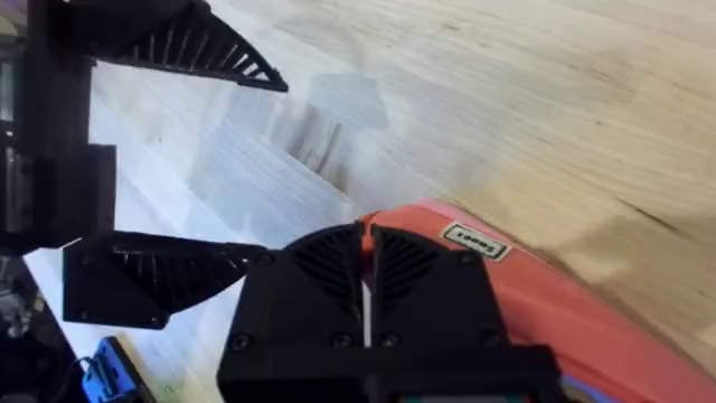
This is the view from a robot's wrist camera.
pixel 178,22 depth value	19.6 cm
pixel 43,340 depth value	232.1 cm
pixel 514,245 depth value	22.7 cm
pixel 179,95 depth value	45.0 cm
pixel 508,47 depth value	27.3 cm
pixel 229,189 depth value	39.2 cm
